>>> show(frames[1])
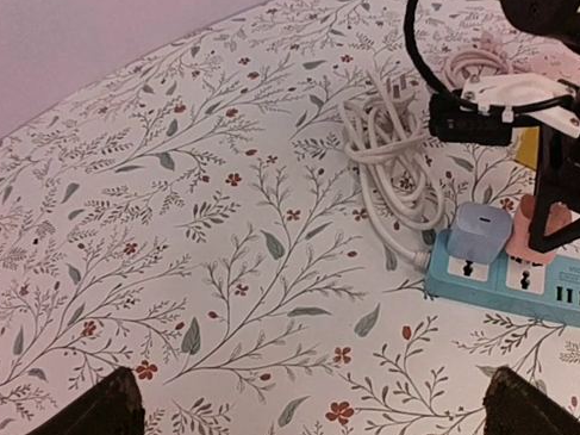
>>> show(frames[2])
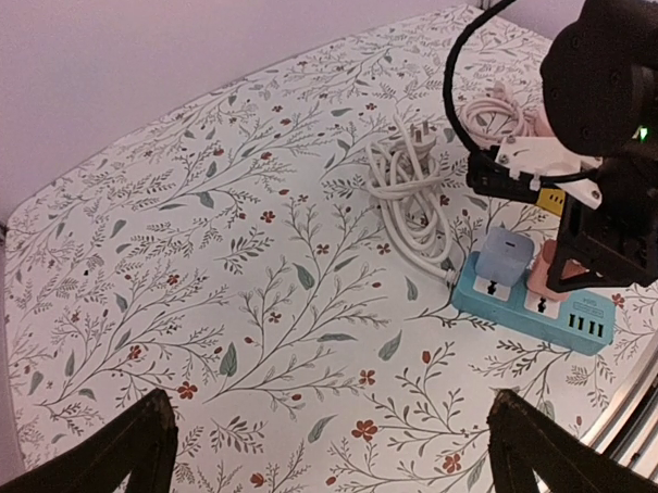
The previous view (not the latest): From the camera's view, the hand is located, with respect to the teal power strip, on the left.
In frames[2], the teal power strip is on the right.
